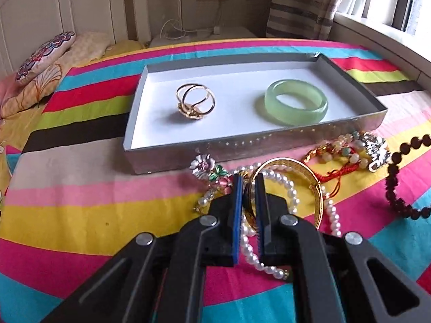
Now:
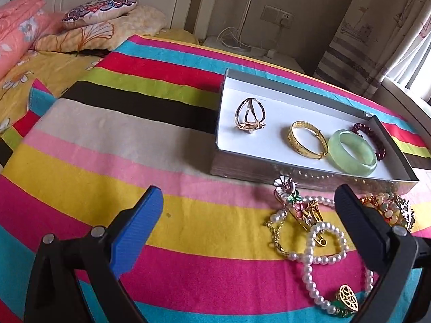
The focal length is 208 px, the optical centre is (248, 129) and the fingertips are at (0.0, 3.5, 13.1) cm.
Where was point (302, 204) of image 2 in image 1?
[228, 178]
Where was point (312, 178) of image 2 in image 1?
[244, 145]
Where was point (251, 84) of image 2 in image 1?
[179, 70]
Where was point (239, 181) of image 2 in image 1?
[164, 172]
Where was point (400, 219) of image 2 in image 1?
[371, 162]
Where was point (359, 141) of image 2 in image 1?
[302, 87]
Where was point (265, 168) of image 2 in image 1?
[182, 152]
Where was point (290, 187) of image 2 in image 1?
[208, 164]
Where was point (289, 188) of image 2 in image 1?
[207, 167]
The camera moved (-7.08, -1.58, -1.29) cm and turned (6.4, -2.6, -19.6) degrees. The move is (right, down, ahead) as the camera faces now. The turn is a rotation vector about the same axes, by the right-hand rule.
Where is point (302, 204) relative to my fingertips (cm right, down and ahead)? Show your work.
Same point in image 1: (228, 178)
Lens distortion: small
With the camera's turn undone = (228, 178) rotated by (-6.4, 2.6, 19.6) degrees = (217, 194)
Shift in x = 217 - 302 = -85 px
Pixels from centre = 217 - 248 = -31 px
Depth = (focal length × move right - pixels from centre × move ahead) / shift = (208 × (-7.08) - (-31) × (-1.29)) / (-85) = (-1472.64 - 39.99) / (-85) = -1512.63 / (-85) = 17.8 cm
Right of the camera ≈ 4.9 cm
Down from the camera ≈ 6.8 cm
From the fingertips = (right, down, depth) - fingertips = (4.9, 6.8, 17.8) - (0.0, 3.5, 13.1) = (4.9, 3.3, 4.7) cm
Is that point where the fingertips would close? no
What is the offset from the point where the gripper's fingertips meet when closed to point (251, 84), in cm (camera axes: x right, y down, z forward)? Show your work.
Same point in image 1: (179, 70)
Lens distortion: too large to triangulate
Depth by eye ≈ 30.7 cm
Right of the camera ≈ 0.4 cm
Down from the camera ≈ -6.8 cm
From the fingertips = (right, down, depth) - fingertips = (0.4, -6.8, 30.7) - (0.0, 3.5, 13.1) = (0.4, -10.3, 17.6) cm
Is that point where the fingertips would close? no
